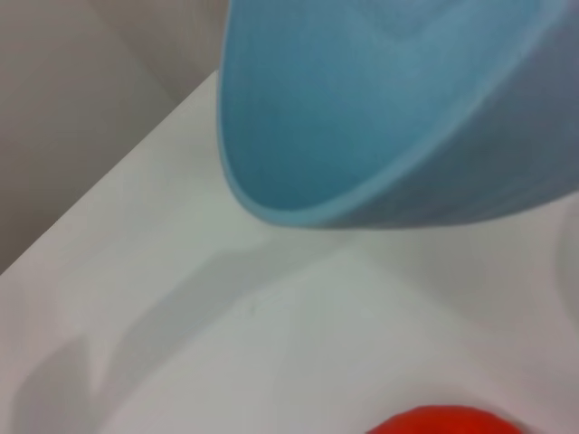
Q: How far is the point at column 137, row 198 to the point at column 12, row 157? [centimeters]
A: 74.5 cm
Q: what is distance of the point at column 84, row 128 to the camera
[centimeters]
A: 121.4 cm
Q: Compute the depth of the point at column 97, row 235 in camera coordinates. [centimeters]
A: 57.4 cm
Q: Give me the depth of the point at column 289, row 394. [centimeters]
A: 33.6 cm
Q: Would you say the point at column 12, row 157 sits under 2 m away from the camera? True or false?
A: true
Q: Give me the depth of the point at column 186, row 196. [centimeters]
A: 52.8 cm
